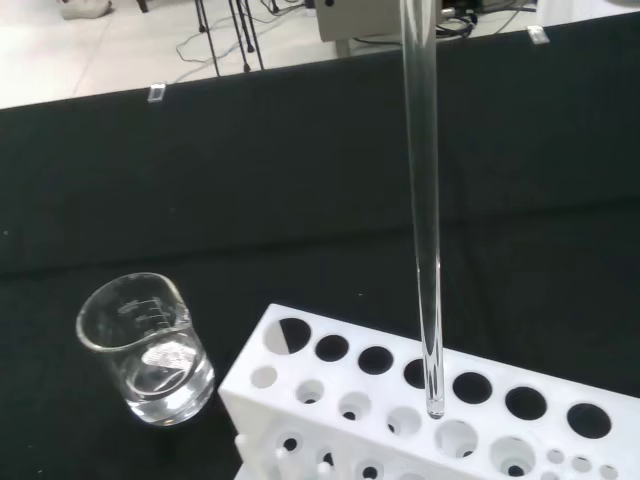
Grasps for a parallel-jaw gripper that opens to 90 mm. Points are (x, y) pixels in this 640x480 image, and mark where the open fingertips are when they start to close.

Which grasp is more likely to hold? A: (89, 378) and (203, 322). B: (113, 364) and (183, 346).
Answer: A

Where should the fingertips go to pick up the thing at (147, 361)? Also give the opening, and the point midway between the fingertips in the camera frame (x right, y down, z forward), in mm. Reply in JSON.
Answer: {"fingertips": [[79, 371], [200, 303]], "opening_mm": 90, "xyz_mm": [-126, 66, 427]}

